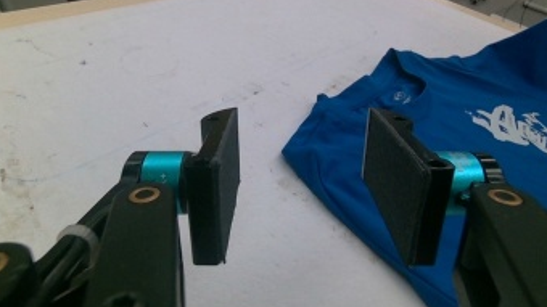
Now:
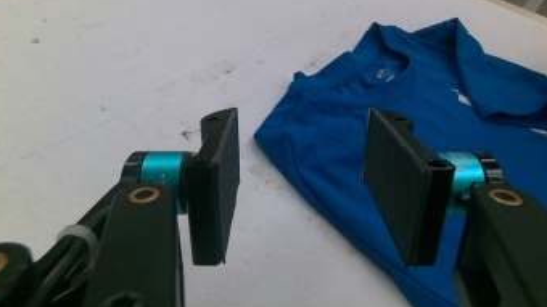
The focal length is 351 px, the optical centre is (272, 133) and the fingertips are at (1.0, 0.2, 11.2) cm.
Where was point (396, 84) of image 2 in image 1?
[413, 106]
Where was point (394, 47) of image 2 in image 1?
[411, 71]
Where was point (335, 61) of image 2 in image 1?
[355, 84]
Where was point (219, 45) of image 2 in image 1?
[247, 68]
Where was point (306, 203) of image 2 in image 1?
[331, 214]
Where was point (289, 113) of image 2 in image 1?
[314, 131]
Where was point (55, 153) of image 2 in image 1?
[105, 163]
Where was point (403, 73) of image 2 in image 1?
[419, 95]
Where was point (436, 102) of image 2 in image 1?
[451, 123]
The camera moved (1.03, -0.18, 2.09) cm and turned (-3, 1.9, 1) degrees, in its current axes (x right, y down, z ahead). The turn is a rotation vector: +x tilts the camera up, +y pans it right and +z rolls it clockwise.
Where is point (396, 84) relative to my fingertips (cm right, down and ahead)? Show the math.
In image 1: (413, 106)
Lens distortion: small
Corrected for the turn = (413, 106) rotated by (3, -1.9, -1) degrees = (400, 86)
Parallax in x = 400 - 396 = 4 px, too small to triangulate
Estimated depth ~ 27.7 cm
Right of the camera = (x - centre x) * depth / focal length = (396 - 272) * 27.7 / 351 = 9.8 cm
Down from the camera = (y - centre y) * depth / focal length = (84 - 133) * 27.7 / 351 = -3.9 cm
Offset = (right, down, depth) - fingertips = (9.8, -3.9, 27.7) - (1.0, 0.2, 11.2) = (8.8, -4.1, 16.5) cm
Between the fingers? no
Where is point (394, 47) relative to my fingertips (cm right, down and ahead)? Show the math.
In image 1: (411, 71)
Lens distortion: small
Corrected for the turn = (411, 71) rotated by (3, -1.9, -1) degrees = (398, 50)
Parallax in x = 398 - 394 = 4 px, too small to triangulate
Estimated depth ~ 32.9 cm
Right of the camera ~ 11.6 cm
Down from the camera ~ -8.1 cm
Offset = (right, down, depth) - fingertips = (11.6, -8.1, 32.9) - (1.0, 0.2, 11.2) = (10.6, -8.3, 21.7) cm
Between the fingers? no
